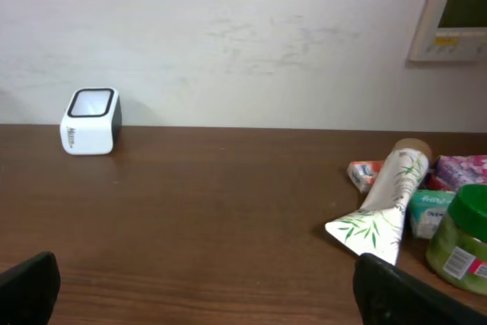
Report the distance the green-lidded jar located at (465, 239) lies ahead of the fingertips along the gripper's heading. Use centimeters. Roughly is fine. About 14 cm
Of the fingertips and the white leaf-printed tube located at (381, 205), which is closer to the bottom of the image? The fingertips
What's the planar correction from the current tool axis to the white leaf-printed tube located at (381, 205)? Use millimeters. Right by 212 mm / down by 120 mm
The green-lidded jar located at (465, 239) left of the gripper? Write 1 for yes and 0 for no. 0
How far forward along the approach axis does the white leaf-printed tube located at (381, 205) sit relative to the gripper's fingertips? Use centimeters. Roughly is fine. About 22 cm
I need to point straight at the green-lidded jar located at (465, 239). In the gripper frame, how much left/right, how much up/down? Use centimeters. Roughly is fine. Right by 24 cm / down by 10 cm
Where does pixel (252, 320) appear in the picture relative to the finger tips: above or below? Below
